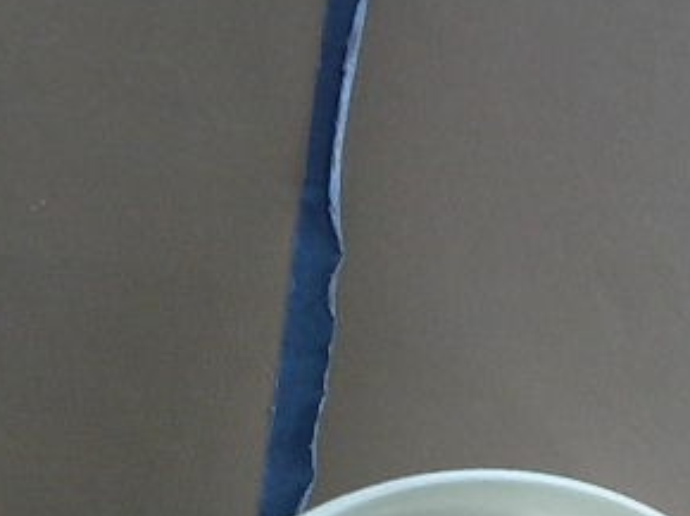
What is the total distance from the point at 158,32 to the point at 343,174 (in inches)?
1.80

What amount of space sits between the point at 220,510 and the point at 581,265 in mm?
85

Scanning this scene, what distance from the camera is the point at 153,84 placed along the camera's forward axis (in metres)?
0.22

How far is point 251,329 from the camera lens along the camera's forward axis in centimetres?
21.7

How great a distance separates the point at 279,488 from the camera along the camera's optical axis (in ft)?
0.70

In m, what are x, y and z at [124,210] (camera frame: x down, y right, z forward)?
(-0.009, -0.042, 0.220)

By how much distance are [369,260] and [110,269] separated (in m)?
0.05

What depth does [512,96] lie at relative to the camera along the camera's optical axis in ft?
0.72

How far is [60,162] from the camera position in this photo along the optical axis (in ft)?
0.72

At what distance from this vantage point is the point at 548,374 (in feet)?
0.71

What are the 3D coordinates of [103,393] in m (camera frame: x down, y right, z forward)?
(0.026, -0.046, 0.217)

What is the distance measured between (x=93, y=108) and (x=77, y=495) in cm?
7.4

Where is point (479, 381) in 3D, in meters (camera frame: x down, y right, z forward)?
(0.024, 0.026, 0.216)

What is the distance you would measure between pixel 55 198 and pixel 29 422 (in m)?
0.04

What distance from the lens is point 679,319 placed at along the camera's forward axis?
21.6 centimetres

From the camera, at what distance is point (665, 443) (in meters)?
0.21

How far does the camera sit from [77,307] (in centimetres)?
21.8

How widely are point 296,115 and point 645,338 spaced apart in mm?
82
